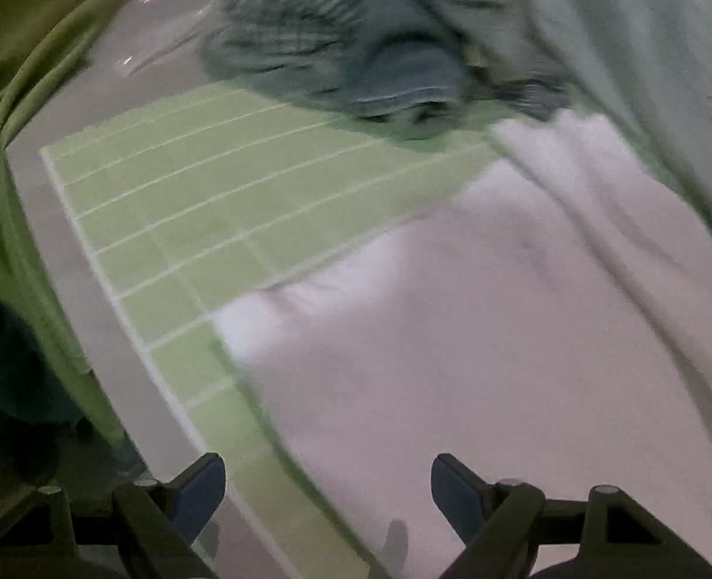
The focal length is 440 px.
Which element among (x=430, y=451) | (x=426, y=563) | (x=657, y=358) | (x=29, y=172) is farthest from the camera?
(x=657, y=358)

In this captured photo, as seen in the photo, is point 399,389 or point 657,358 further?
point 657,358

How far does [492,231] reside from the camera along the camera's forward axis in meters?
0.324

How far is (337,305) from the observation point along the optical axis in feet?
0.812

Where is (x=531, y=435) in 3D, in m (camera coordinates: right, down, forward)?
(0.104, 0.082, 0.235)

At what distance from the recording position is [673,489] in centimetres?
23.8

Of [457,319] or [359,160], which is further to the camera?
[359,160]

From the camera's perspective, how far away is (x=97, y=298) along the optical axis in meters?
0.218

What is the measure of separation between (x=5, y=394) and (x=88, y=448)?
0.297 metres

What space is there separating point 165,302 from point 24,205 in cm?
14.3

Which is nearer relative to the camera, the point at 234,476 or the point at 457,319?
the point at 234,476

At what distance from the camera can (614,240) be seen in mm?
376

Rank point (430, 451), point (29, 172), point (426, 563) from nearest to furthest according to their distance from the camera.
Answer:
point (426, 563) → point (430, 451) → point (29, 172)

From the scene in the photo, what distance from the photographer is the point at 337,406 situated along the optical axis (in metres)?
0.213

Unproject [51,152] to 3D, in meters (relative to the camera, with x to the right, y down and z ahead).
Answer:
(-0.228, -0.115, 0.270)

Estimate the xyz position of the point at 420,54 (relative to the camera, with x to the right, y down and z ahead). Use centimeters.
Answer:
(5.4, -19.5, 32.7)

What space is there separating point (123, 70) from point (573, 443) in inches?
18.74

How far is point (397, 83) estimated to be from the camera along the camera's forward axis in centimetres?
32.9

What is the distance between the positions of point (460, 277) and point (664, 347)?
20.9 centimetres

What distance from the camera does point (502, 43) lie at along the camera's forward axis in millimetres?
340

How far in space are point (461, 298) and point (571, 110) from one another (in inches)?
16.55

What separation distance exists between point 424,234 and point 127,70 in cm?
31.3

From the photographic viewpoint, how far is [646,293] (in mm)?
342
